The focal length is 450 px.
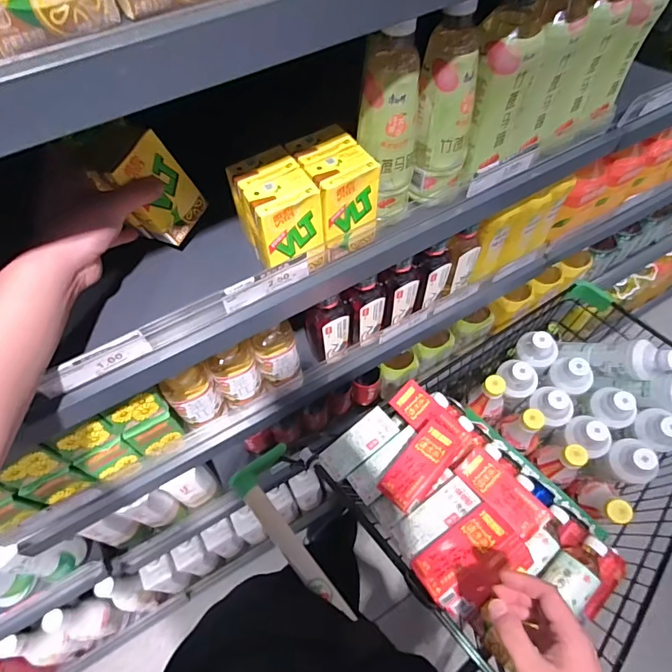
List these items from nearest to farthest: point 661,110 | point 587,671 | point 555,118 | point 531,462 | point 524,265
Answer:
point 587,671
point 555,118
point 661,110
point 524,265
point 531,462

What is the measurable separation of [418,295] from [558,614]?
0.449 metres

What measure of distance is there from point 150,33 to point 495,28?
0.369 metres

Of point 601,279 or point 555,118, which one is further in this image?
point 601,279

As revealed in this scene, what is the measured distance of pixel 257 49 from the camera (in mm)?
300

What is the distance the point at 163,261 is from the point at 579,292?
34.56 inches

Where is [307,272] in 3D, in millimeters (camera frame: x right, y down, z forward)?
(-32, -70, 492)

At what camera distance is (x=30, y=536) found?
23.76 inches

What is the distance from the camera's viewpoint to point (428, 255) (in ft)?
2.215

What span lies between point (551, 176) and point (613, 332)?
0.508 metres

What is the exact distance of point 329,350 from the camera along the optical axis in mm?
700

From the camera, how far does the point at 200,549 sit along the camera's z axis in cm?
106.8

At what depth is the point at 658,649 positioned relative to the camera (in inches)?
54.42

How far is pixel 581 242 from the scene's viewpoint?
90.9cm

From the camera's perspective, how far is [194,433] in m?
0.655

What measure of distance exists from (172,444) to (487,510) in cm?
44.4

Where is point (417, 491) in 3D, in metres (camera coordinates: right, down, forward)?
(0.112, 0.215, 0.623)

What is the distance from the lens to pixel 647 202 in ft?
3.064

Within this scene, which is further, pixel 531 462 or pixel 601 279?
pixel 601 279

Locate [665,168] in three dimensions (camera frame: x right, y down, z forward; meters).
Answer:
(0.631, -0.321, 0.864)

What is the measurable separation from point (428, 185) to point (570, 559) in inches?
22.79

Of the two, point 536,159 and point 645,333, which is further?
point 645,333

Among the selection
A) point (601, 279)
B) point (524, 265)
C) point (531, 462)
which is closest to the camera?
point (524, 265)
